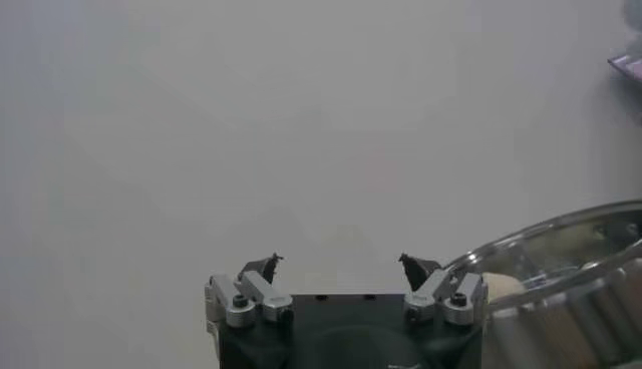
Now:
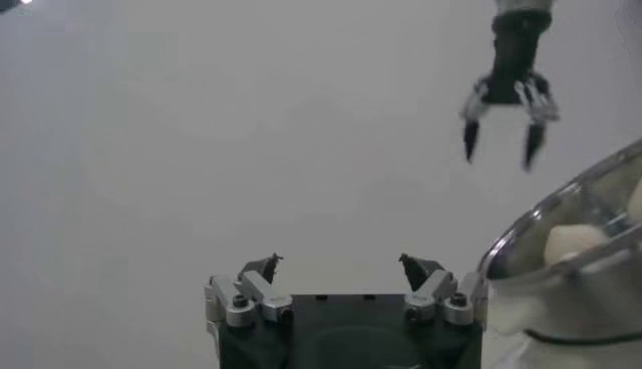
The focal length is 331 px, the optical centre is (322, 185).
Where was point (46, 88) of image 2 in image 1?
[24, 16]
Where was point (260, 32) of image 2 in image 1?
[263, 23]
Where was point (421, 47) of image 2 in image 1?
[411, 80]
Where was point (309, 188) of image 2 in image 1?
[274, 185]
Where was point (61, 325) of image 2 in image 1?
out of view
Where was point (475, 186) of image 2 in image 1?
[429, 220]
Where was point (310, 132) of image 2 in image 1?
[288, 132]
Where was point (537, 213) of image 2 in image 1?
[474, 257]
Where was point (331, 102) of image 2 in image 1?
[315, 109]
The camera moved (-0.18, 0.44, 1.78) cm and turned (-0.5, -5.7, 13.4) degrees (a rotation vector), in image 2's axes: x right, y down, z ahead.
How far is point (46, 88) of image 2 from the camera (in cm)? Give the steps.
Same point in image 1: (24, 16)
Lens distortion: small
Without the rotation = (24, 16) rotated by (0.5, 5.7, -13.4) degrees = (50, 91)
Disparity in x = 50 − 46 = 4 px, too small to triangulate
Depth ≈ 75.9 cm
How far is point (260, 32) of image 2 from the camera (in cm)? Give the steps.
Same point in image 1: (263, 23)
Lens distortion: small
Without the rotation = (263, 23) rotated by (0.5, 5.7, -13.4) degrees = (260, 36)
Disparity in y = 36 − 32 = 4 px, too small to triangulate
Depth ≈ 79.9 cm
